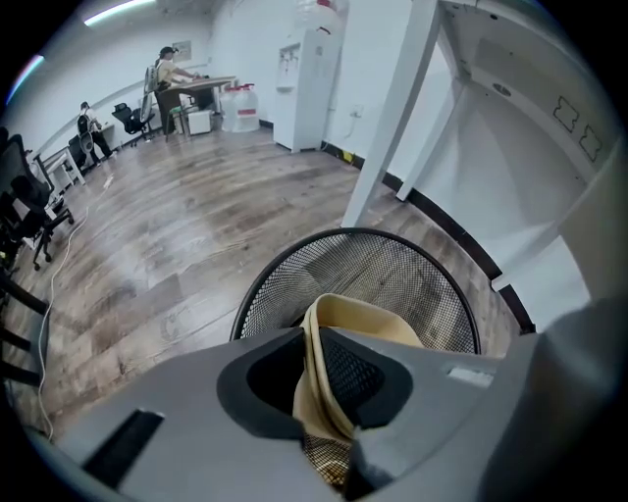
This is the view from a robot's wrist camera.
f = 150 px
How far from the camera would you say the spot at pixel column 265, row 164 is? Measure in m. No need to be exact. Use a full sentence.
In camera coordinates, the spot at pixel column 265, row 164 has a depth of 0.81 meters.
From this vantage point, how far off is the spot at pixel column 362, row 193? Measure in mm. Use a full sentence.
The spot at pixel column 362, row 193 sits 404 millimeters from the camera.
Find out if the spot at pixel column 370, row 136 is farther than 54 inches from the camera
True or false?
False.
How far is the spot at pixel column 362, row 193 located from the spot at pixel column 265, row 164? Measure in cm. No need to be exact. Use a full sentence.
The distance from the spot at pixel column 362, row 193 to the spot at pixel column 265, row 164 is 70 centimeters.
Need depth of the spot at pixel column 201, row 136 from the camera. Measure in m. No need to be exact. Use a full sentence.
The spot at pixel column 201, row 136 has a depth from the camera of 1.20 meters.
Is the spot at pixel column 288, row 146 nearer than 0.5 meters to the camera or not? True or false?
False.
